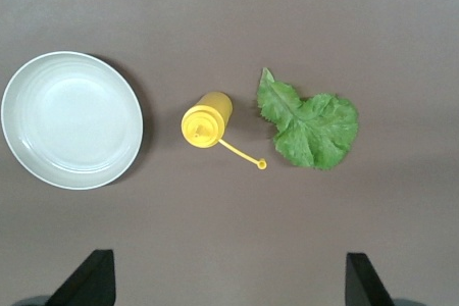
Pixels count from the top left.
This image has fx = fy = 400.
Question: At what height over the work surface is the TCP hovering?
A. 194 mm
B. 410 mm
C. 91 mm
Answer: B

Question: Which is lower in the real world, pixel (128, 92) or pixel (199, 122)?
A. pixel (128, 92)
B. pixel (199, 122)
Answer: A

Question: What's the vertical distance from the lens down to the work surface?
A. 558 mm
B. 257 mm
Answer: A

